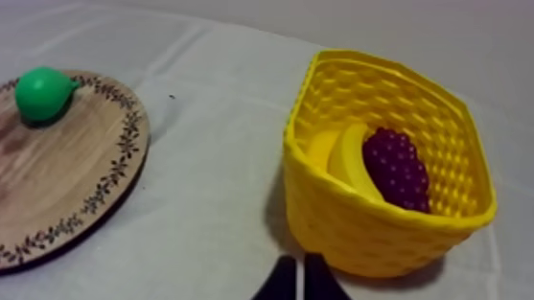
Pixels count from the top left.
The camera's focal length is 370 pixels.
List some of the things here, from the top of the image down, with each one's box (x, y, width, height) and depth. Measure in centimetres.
- yellow basket: [283, 50, 214, 227]; 26.1 cm
- green toy fruit: [15, 67, 64, 56]; 32.1 cm
- purple toy grapes: [362, 127, 68, 87]; 37.1 cm

